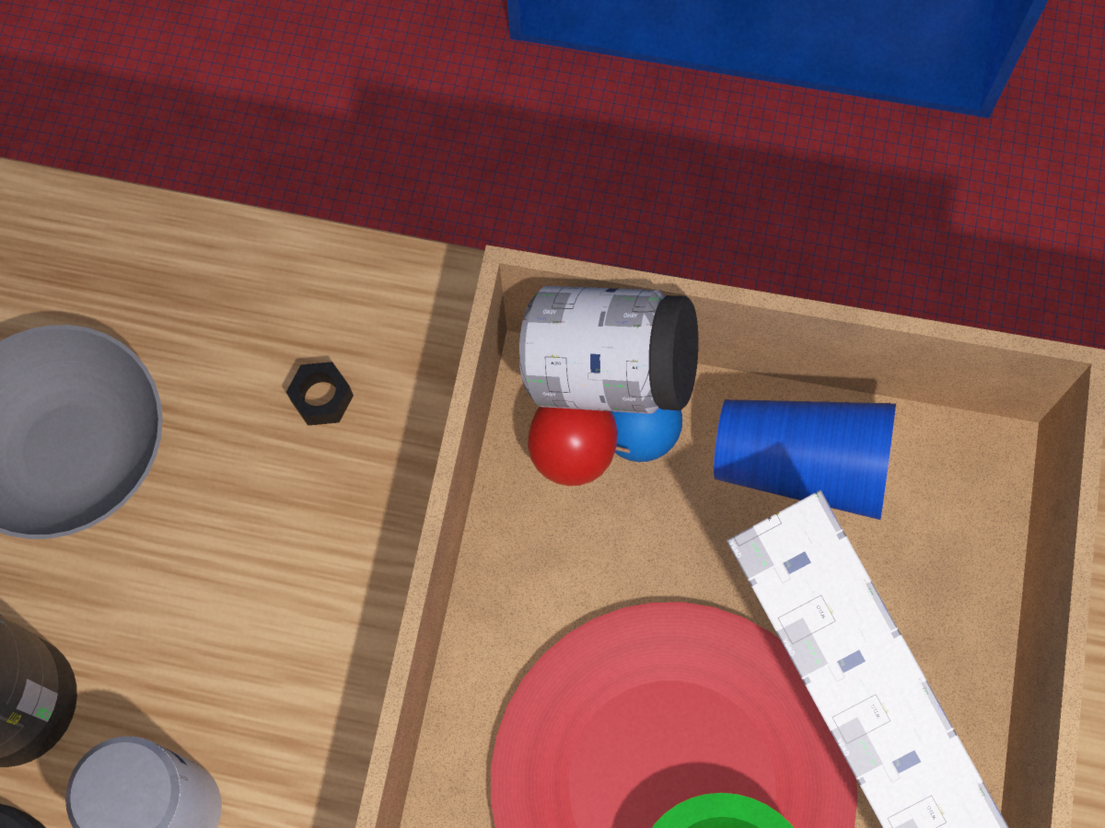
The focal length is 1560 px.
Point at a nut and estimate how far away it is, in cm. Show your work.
Location: (313, 377)
Edge pixels: (300, 365), (339, 421)
Span in the image = √((339 − 300)² + (421 − 365)²) = 68 px
True span ≈ 4.8 cm
Depth = focal length × true span ÷ span in the image = 1560 × 4.8 ÷ 68 = 110.1 cm
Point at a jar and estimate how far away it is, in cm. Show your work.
Location: (609, 350)
Edge pixels: (519, 345), (697, 353)
Span in the image = √((697 − 519)² + (353 − 345)²) = 178 px
True span ≈ 11.2 cm
Depth = focal length × true span ÷ span in the image = 1560 × 11.2 ÷ 178 = 98.2 cm
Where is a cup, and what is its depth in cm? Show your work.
Location: (808, 450)
Edge pixels: (717, 439), (888, 461)
Span in the image = √((888 − 717)² + (461 − 439)²) = 172 px
True span ≈ 10.7 cm
Depth = focal length × true span ÷ span in the image = 1560 × 10.7 ÷ 172 = 97.0 cm
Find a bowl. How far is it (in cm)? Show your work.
Location: (72, 430)
Edge pixels: (81, 327), (81, 530)
Span in the image = 530 − 327 = 203 px
True span ≈ 14.2 cm
Depth = focal length × true span ÷ span in the image = 1560 × 14.2 ÷ 203 = 109.1 cm
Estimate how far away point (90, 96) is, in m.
2.102
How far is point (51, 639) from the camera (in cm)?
105.1
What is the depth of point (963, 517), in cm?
106.7
